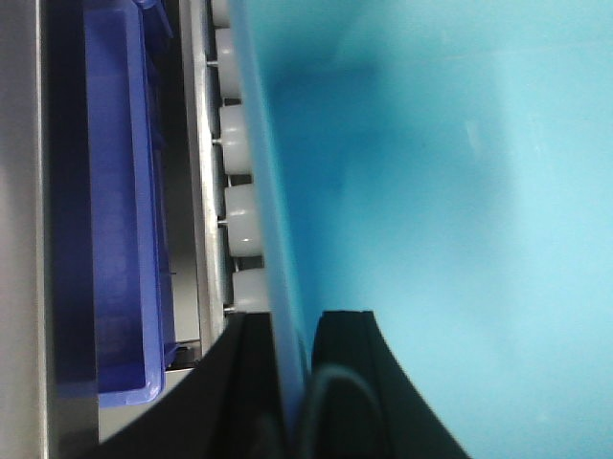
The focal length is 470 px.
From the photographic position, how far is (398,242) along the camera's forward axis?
20.9 centimetres

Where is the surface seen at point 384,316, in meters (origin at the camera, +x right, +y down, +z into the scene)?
(0.040, 0.049, 0.212)

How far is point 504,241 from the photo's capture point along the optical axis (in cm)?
20.4

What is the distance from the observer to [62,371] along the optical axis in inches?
8.44

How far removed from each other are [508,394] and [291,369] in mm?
159

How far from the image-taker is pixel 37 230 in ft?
0.709

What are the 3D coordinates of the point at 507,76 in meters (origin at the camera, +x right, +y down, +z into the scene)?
(0.096, -0.060, 0.215)

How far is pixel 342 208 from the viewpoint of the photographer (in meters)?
0.220

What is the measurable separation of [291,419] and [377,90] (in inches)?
6.92

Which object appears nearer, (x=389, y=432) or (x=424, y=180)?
(x=389, y=432)

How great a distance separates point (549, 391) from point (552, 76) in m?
0.138

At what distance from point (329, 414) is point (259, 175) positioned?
0.122 meters

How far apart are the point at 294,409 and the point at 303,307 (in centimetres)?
13.7

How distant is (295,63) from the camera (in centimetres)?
22.7

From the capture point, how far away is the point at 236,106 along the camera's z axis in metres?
0.246

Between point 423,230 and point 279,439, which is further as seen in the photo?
point 423,230

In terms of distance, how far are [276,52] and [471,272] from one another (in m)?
0.131

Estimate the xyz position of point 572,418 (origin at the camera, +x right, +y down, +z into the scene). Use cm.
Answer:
(11.5, 8.7, 19.7)

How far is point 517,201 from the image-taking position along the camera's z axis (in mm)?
206

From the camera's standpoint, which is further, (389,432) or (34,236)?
(34,236)

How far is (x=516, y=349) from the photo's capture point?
203 millimetres
